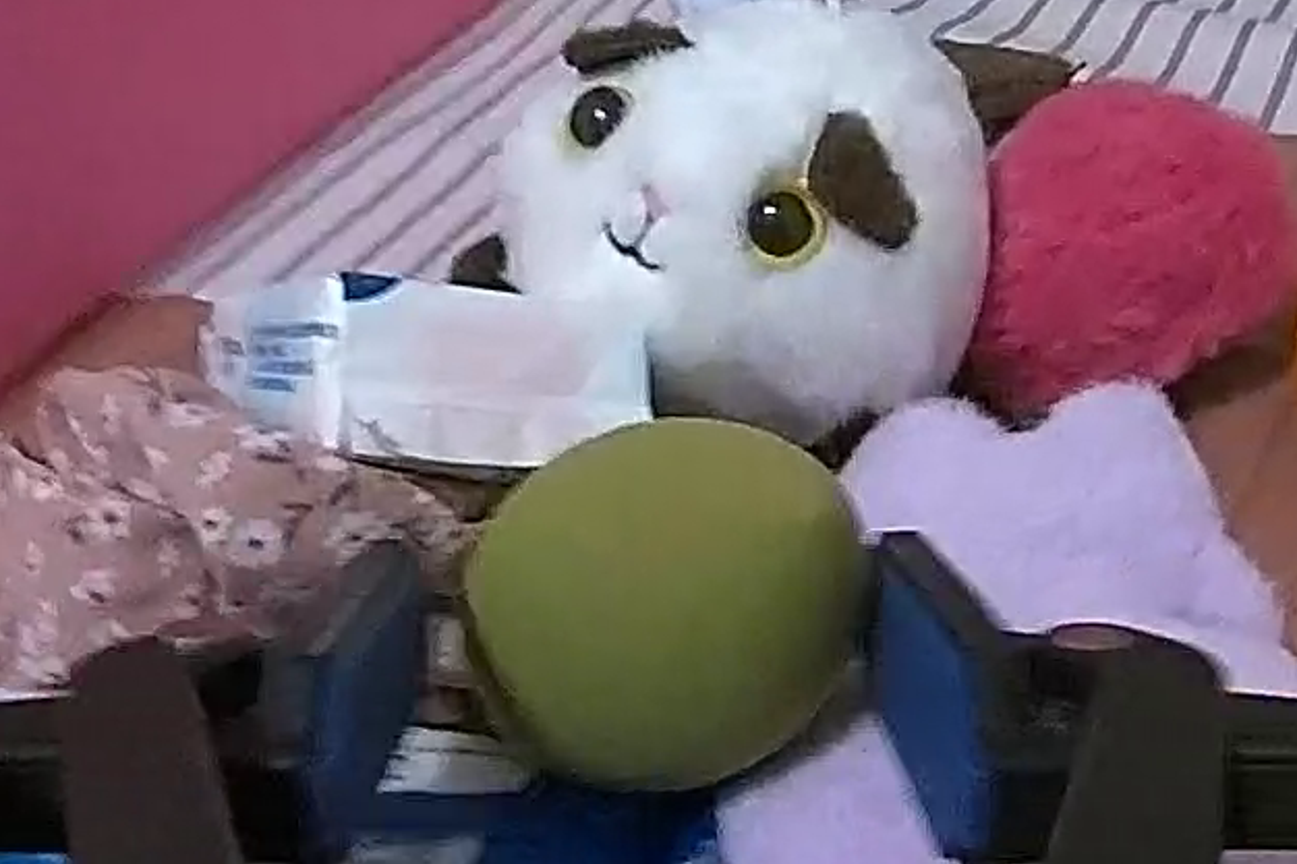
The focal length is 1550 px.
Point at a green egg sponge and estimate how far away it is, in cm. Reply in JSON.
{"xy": [666, 610], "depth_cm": 13.2}
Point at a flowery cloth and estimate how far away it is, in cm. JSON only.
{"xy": [143, 527], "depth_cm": 18.2}
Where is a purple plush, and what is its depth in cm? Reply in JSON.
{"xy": [1055, 527], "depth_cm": 17.3}
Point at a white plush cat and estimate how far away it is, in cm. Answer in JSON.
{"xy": [755, 216], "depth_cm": 20.0}
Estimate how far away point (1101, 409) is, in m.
0.19
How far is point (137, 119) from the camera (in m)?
0.30
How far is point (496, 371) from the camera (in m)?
0.18
